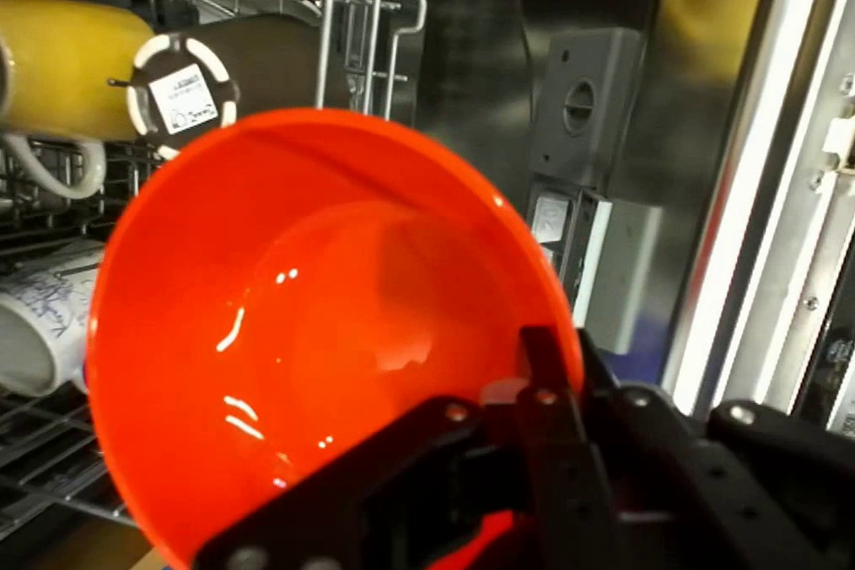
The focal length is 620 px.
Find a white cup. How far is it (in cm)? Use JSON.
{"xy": [34, 304], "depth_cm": 39.8}
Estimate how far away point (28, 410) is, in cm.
40.5
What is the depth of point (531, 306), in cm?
16.8
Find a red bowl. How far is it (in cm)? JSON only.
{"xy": [327, 279], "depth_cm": 20.0}
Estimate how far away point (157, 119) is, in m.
0.316
